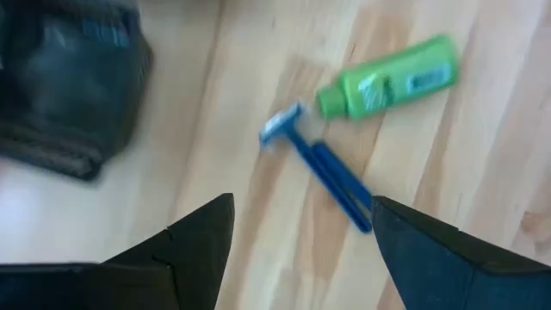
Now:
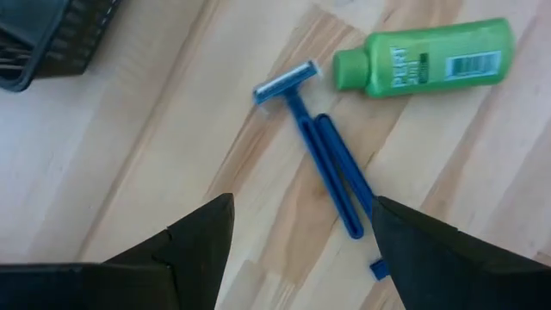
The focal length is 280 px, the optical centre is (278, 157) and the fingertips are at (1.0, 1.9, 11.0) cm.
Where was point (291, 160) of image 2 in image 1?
[300, 183]
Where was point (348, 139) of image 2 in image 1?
[342, 156]
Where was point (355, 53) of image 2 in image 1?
[332, 91]
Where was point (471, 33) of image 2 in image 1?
[420, 54]
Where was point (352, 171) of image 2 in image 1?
[352, 181]
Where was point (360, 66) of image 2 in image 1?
[337, 100]
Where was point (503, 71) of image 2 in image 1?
[454, 77]
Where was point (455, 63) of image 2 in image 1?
[412, 81]
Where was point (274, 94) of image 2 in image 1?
[275, 135]
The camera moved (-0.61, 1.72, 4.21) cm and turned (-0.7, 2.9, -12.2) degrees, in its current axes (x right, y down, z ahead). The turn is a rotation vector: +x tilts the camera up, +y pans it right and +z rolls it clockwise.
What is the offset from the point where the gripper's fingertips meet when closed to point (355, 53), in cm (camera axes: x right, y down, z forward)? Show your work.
In image 1: (332, 91)
Lens distortion: small
Corrected for the turn = (332, 91) rotated by (0.7, -2.9, 12.2) degrees = (331, 99)
Shift in y = 99 − 53 = 46 px
Pixels from centre = 99 − 157 = -58 px
Depth = (focal length × move down − pixels from centre × move ahead) / shift = (280 × 1.72 − (-58) × 4.21) / 46 = (481.6 − (-244.18)) / 46 = 725.78 / 46 = 15.8 cm
Right of the camera = (x − centre x) × depth / focal length = (355 − 278) × 15.8 / 280 = 4.3 cm
Down from the camera = (y − centre y) × depth / focal length = (53 − 157) × 15.8 / 280 = -5.9 cm
Offset = (right, down, depth) − fingertips = (4.3, -5.9, 15.8) − (1.0, 1.9, 11.0) = (3.3, -7.8, 4.8) cm
Between the fingers? no
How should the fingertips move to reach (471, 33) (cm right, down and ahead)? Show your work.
In image 1: (420, 54)
Lens distortion: small
Corrected for the turn = (420, 54) rotated by (0.7, -2.9, 12.2) degrees = (422, 83)
Shift in y = 83 − 33 = 50 px
Pixels from centre = 83 − 157 = -74 px
Depth = (focal length × move down − pixels from centre × move ahead) / shift = (280 × 1.72 − (-74) × 4.21) / 50 = (481.6 − (-311.54)) / 50 = 793.14 / 50 = 15.9 cm
Right of the camera ≈ 11.2 cm
Down from the camera ≈ -7.2 cm
Offset = (right, down, depth) − fingertips = (11.2, -7.2, 15.9) − (1.0, 1.9, 11.0) = (10.2, -9.1, 4.9) cm
Between the fingers? no
